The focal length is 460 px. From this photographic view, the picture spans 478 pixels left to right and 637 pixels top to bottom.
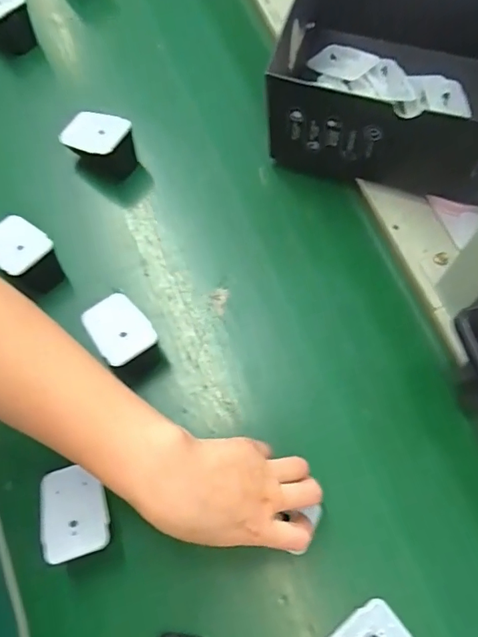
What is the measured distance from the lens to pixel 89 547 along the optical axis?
31.6 centimetres

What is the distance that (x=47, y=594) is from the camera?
40.6cm

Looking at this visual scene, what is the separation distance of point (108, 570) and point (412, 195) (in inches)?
18.02

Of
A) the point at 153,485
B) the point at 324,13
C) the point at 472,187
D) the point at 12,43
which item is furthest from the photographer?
the point at 12,43

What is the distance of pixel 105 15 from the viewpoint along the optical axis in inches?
24.07

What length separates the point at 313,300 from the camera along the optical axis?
0.541 meters

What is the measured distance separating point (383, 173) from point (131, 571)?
444mm

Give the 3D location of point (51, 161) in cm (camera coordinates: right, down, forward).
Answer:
(-19.7, -16.3, 52.9)

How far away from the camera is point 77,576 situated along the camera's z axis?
16.27 inches

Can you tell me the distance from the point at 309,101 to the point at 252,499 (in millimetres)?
314

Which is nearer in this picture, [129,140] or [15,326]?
[15,326]

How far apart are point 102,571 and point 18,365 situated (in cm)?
26.8

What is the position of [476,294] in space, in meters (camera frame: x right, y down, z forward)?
(0.186, -0.017, 0.355)

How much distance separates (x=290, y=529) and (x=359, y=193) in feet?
1.053

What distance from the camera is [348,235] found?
49.1cm

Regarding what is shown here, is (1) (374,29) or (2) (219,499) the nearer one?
(2) (219,499)

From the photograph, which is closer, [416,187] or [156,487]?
[156,487]

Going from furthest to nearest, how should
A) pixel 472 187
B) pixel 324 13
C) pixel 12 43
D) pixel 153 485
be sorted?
pixel 12 43 → pixel 324 13 → pixel 472 187 → pixel 153 485

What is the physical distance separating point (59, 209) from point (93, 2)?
10.22 inches

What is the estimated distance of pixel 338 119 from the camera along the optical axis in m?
0.403

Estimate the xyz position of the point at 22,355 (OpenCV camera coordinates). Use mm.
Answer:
(-116, 21, 257)

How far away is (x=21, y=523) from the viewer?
417 mm

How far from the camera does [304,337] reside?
0.553 m
